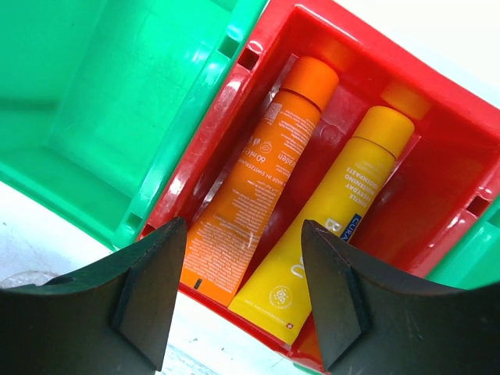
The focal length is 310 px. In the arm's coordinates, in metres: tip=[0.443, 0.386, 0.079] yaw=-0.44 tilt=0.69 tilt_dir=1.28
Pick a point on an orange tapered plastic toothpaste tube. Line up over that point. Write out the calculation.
Orange tapered plastic toothpaste tube: at (224, 236)
Going straight down, the gripper lands at: (247, 212)
Error right in the image ~ -0.013 m
Error up in the image ~ -0.016 m
Image right, in the arm's axes = (cos(yaw), sin(yaw)) = (cos(-0.44), sin(-0.44)) = (0.905, -0.426)
Image up, in the arm's axes = (-sin(yaw), cos(yaw)) = (0.426, 0.905)
Move = error right * image right + error up * image up = -0.013 * (0.905, -0.426) + (-0.016) * (0.426, 0.905) = (-0.019, -0.009) m
Target = tip + move = (0.443, 0.386) + (-0.019, -0.009) = (0.424, 0.377) m
Length of the move = sqrt((-0.019)**2 + (-0.009)**2) = 0.021 m
Already lined up (within 0.02 m)? 0.021 >= 0.02, so no
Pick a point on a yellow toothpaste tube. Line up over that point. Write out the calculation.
Yellow toothpaste tube: at (273, 301)
Going straight down, the gripper lands at: (247, 212)
Error right in the image ~ 0.016 m
Error up in the image ~ -0.055 m
Image right, in the arm's axes = (cos(yaw), sin(yaw)) = (cos(-0.44), sin(-0.44)) = (0.905, -0.426)
Image up, in the arm's axes = (-sin(yaw), cos(yaw)) = (0.426, 0.905)
Move = error right * image right + error up * image up = 0.016 * (0.905, -0.426) + (-0.055) * (0.426, 0.905) = (-0.009, -0.057) m
Target = tip + move = (0.443, 0.386) + (-0.009, -0.057) = (0.434, 0.329) m
Length of the move = sqrt((-0.009)**2 + (-0.057)**2) = 0.058 m
Already lined up (within 0.02 m)? 0.058 >= 0.02, so no
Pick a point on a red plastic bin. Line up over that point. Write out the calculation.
Red plastic bin: at (445, 180)
Going straight down, the gripper lands at: (247, 212)
Error right in the image ~ 0.100 m
Error up in the image ~ 0.022 m
Image right, in the arm's axes = (cos(yaw), sin(yaw)) = (cos(-0.44), sin(-0.44)) = (0.905, -0.426)
Image up, in the arm's axes = (-sin(yaw), cos(yaw)) = (0.426, 0.905)
Move = error right * image right + error up * image up = 0.100 * (0.905, -0.426) + 0.022 * (0.426, 0.905) = (0.100, -0.023) m
Target = tip + move = (0.443, 0.386) + (0.100, -0.023) = (0.543, 0.363) m
Length of the move = sqrt(0.100**2 + (-0.023)**2) = 0.103 m
Already lined up (within 0.02 m)? 0.103 >= 0.02, so no
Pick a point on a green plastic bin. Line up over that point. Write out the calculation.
Green plastic bin: at (110, 82)
Going straight down, the gripper lands at: (247, 212)
Error right in the image ~ -0.100 m
Error up in the image ~ 0.077 m
Image right, in the arm's axes = (cos(yaw), sin(yaw)) = (cos(-0.44), sin(-0.44)) = (0.905, -0.426)
Image up, in the arm's axes = (-sin(yaw), cos(yaw)) = (0.426, 0.905)
Move = error right * image right + error up * image up = -0.100 * (0.905, -0.426) + 0.077 * (0.426, 0.905) = (-0.058, 0.112) m
Target = tip + move = (0.443, 0.386) + (-0.058, 0.112) = (0.385, 0.498) m
Length of the move = sqrt((-0.058)**2 + 0.112**2) = 0.126 m
Already lined up (within 0.02 m)? 0.126 >= 0.02, so no
